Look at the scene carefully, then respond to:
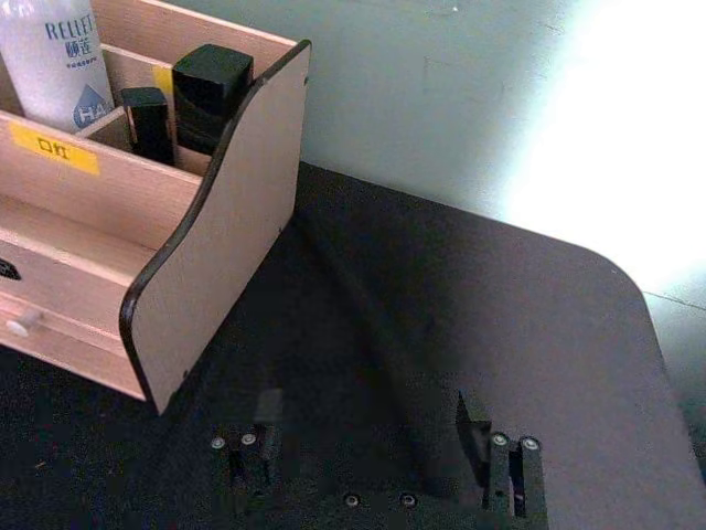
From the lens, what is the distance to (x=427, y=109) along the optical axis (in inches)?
14.60

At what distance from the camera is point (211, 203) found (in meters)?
0.204

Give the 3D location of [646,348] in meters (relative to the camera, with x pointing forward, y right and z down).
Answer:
(0.329, 0.227, 0.064)

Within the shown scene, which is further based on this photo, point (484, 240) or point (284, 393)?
point (484, 240)

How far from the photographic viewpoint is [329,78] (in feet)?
1.218

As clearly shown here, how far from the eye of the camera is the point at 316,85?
14.93 inches

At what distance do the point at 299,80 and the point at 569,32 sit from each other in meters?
0.198

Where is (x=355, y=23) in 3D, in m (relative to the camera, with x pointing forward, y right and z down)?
(0.335, 0.004, -0.187)

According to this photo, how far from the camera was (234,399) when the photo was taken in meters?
0.246

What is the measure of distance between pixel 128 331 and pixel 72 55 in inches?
5.60

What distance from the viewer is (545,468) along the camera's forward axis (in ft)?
0.820

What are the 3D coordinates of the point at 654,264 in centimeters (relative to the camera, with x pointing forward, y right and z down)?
(43.0, 30.4, -0.1)

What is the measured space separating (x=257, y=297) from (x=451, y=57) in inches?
9.26

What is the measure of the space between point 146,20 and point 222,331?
207 mm

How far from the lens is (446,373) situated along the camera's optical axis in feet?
0.922

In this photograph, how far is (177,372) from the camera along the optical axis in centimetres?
23.4

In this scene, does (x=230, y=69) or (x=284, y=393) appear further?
(x=284, y=393)

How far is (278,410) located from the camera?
0.152 metres

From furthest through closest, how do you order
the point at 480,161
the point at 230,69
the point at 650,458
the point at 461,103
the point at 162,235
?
1. the point at 480,161
2. the point at 461,103
3. the point at 650,458
4. the point at 162,235
5. the point at 230,69

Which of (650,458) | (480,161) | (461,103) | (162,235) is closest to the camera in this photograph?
(162,235)

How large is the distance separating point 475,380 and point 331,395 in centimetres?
9.6

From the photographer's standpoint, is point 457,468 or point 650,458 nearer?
point 457,468

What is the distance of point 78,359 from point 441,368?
215 mm
